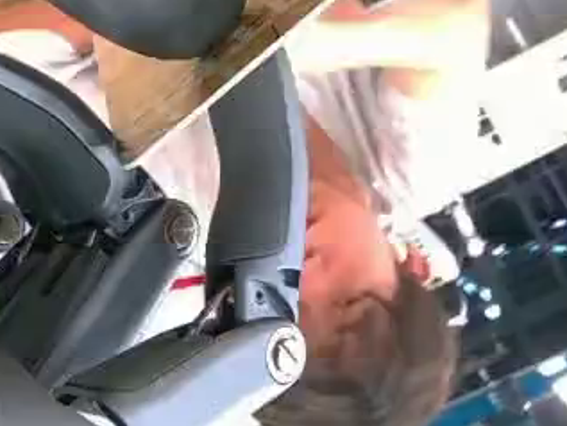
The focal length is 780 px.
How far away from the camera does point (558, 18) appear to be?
248.5 centimetres

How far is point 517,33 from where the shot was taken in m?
2.509

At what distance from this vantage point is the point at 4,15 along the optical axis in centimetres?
66.5

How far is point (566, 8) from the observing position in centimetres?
248.1
